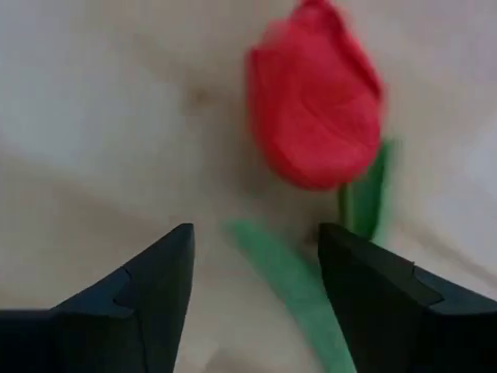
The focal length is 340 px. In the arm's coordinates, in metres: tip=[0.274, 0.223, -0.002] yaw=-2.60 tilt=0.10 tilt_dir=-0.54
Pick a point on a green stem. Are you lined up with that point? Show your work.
Green stem: pixel (297, 290)
Spot straight below the gripper: (264, 228)
Error right in the image ≈ 0.013 m
Error up in the image ≈ -0.024 m
Image right, in the arm's axes = (cos(yaw), sin(yaw)) = (cos(-2.60), sin(-2.60)) = (-0.857, -0.516)
Image up, in the arm's axes = (-sin(yaw), cos(yaw)) = (0.516, -0.857)
Move = error right × image right + error up × image up = 0.013 × (-0.857, -0.516) + (-0.024) × (0.516, -0.857) = (-0.024, 0.014) m
Target = tip + move = (0.274, 0.223) + (-0.024, 0.014) = (0.250, 0.237) m
Length of the move = √((-0.024)² + 0.014²) = 0.028 m
Lined up (within 0.02 m)? 0.028 ≥ 0.02, so no
